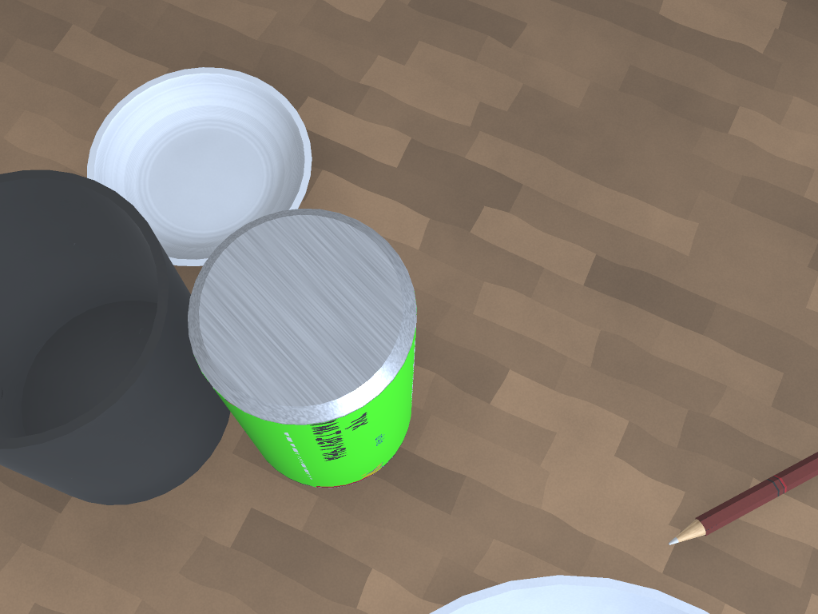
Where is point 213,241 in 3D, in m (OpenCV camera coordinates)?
(-0.084, -0.028, 0.396)

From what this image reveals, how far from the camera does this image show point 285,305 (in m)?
0.26

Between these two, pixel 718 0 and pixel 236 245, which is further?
pixel 718 0

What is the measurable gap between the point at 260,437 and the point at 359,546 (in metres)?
0.09

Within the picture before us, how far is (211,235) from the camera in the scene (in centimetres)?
39.9

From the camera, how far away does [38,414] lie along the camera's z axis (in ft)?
1.22

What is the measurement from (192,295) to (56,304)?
0.13 metres

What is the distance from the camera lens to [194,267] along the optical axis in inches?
15.68

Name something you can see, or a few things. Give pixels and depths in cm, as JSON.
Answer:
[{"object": "can", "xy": [310, 342], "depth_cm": 25.9}]

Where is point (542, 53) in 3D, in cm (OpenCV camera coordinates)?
(6.3, -12.0, 43.7)

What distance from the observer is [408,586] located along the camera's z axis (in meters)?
0.35

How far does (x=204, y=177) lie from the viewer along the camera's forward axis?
0.41 metres

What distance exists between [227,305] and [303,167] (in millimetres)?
145

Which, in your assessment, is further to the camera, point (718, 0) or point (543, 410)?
point (718, 0)

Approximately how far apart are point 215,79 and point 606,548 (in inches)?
10.22

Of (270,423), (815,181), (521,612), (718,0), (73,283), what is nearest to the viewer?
(270,423)

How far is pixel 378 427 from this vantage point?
0.29 meters

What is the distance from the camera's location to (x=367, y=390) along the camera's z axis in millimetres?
257
